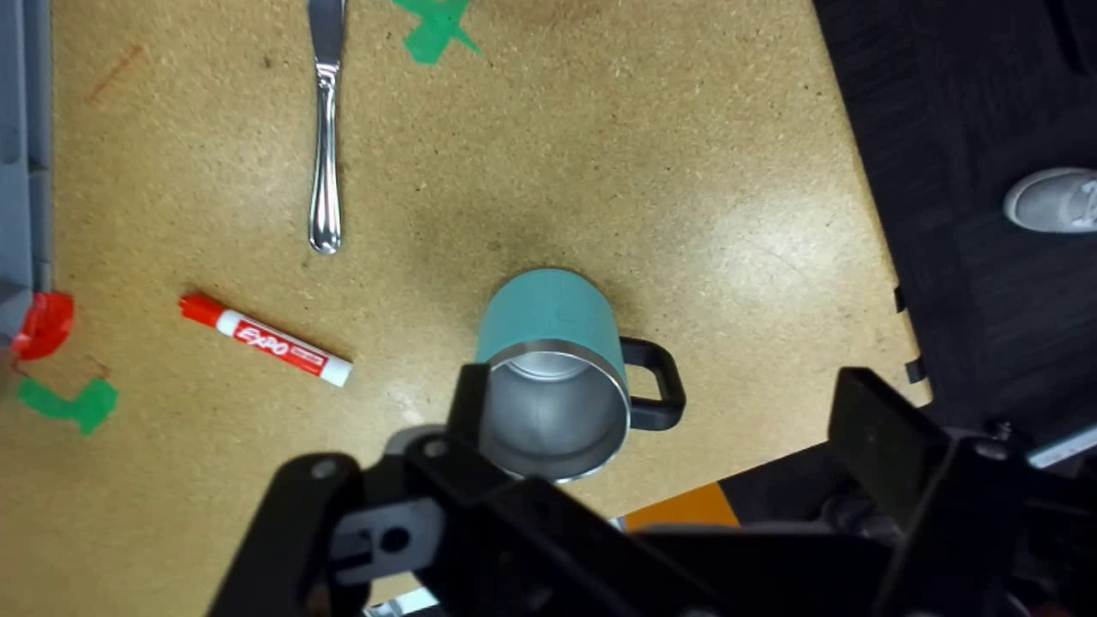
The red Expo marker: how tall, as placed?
19 mm

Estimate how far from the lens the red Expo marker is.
441 mm

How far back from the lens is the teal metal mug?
429 mm

